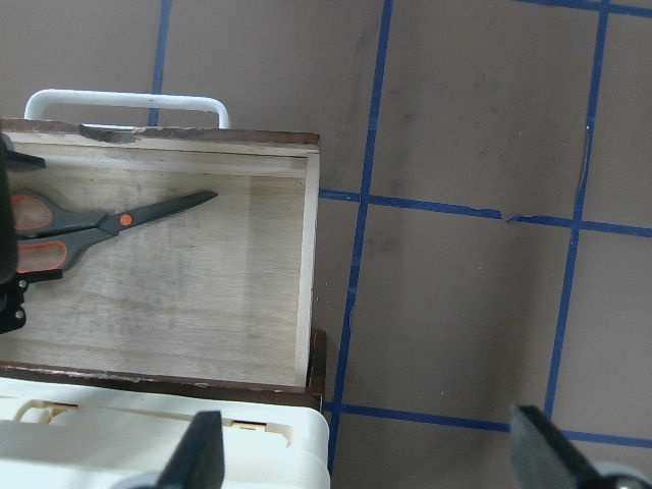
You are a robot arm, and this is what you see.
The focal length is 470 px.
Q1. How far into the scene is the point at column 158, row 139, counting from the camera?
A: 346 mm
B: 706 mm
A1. A

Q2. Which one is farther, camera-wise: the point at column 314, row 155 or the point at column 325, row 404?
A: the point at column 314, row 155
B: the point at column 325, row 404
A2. B

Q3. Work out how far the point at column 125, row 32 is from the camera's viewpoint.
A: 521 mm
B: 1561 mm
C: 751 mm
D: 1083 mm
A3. A

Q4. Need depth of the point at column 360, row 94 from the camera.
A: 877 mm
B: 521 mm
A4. B

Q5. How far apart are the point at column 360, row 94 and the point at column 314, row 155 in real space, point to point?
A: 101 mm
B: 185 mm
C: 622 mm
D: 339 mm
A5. B

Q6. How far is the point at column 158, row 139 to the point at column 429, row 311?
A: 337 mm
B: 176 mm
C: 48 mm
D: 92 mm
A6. A

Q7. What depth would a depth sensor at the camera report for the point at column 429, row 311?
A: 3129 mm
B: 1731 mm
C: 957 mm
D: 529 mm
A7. D

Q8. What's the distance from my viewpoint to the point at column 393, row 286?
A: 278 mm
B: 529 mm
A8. B

